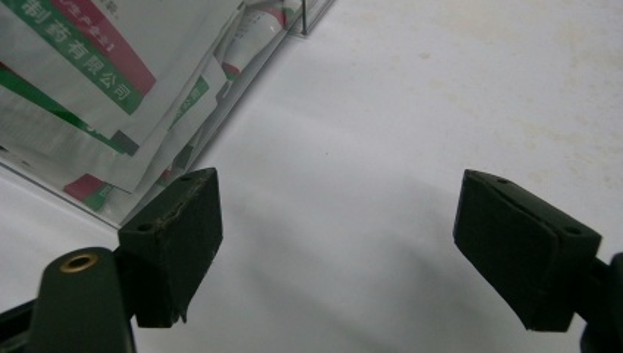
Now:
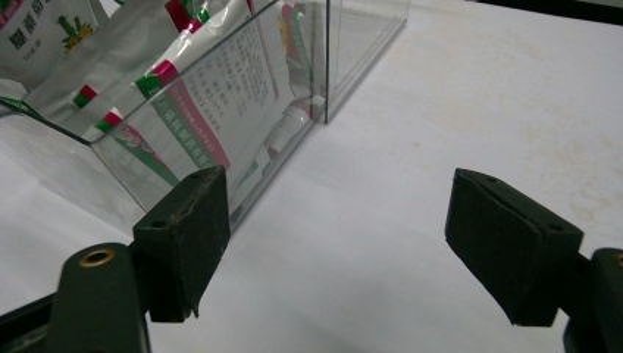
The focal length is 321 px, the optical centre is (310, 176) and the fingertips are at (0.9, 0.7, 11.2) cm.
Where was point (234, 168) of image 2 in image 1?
[165, 85]
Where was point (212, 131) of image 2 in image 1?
[109, 21]
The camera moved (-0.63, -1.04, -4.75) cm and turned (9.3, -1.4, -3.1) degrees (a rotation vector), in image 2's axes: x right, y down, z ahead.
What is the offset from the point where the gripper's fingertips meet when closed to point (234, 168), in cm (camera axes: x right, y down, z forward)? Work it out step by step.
Same point in image 1: (165, 85)
Lens distortion: small
Without the rotation = (165, 85) rotated by (-9.3, 1.4, 3.1) degrees = (182, 133)
Disparity in x = 182 − 234 = -52 px
Pixels from centre = 182 − 310 = -128 px
Depth = (focal length × move right − pixels from centre × move ahead) ÷ disparity = (321 × (-0.63) − (-128) × (-4.75)) ÷ (-52) = (-202.23 − 608) ÷ (-52) = -810.23 ÷ (-52) = 15.6 cm
Right of the camera = (x − centre x) × depth ÷ focal length = (234 − 310) × 15.6 ÷ 321 = -3.7 cm
Down from the camera = (y − centre y) × depth ÷ focal length = (168 − 176) × 15.6 ÷ 321 = -0.4 cm
From the fingertips = (right, down, depth) − fingertips = (-3.7, -0.4, 15.6) − (0.9, 0.7, 11.2) = (-4.6, -1.1, 4.4) cm
Would closing now pinch that exact spot? no
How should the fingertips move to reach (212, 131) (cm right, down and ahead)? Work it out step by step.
Same point in image 1: (109, 21)
Lens distortion: small
Without the rotation = (109, 21) rotated by (-9.3, 1.4, 3.1) degrees = (138, 73)
Disparity in x = 138 − 212 = -74 px
Pixels from centre = 138 − 310 = -172 px
Depth = (focal length × move right − pixels from centre × move ahead) ÷ disparity = (321 × (-0.63) − (-172) × (-4.75)) ÷ (-74) = (-202.23 − 817) ÷ (-74) = -1019.23 ÷ (-74) = 13.8 cm
Right of the camera = (x − centre x) × depth ÷ focal length = (212 − 310) × 13.8 ÷ 321 = -4.2 cm
Down from the camera = (y − centre y) × depth ÷ focal length = (131 − 176) × 13.8 ÷ 321 = -1.9 cm
From the fingertips = (right, down, depth) − fingertips = (-4.2, -1.9, 13.8) − (0.9, 0.7, 11.2) = (-5.1, -2.6, 2.6) cm
Would closing now pinch that exact spot? no
